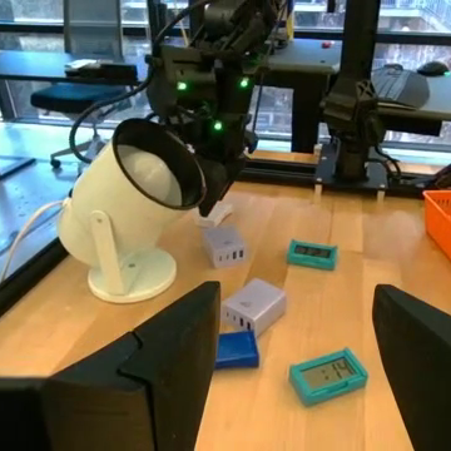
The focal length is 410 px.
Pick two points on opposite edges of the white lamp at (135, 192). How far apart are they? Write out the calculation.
Actual size ≈ 20.3 cm
Edge pixels: (99, 297), (159, 125)
Size in the image = √((159 − 99)² + (297 − 125)²) = 182 px
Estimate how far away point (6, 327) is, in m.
0.420
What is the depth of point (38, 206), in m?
2.490
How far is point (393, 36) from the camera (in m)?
3.033
